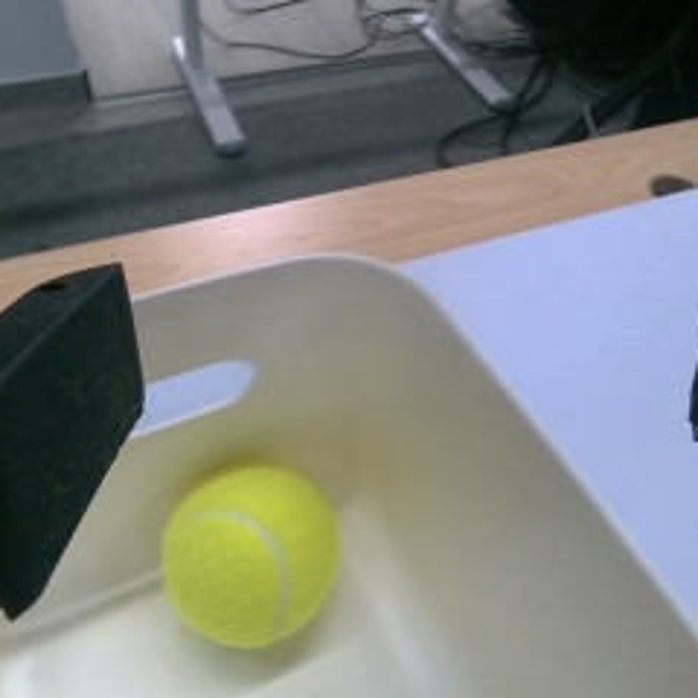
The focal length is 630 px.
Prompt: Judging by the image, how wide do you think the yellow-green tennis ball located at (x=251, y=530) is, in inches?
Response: 2.5 in

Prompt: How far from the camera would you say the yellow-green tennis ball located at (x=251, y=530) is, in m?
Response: 0.220 m

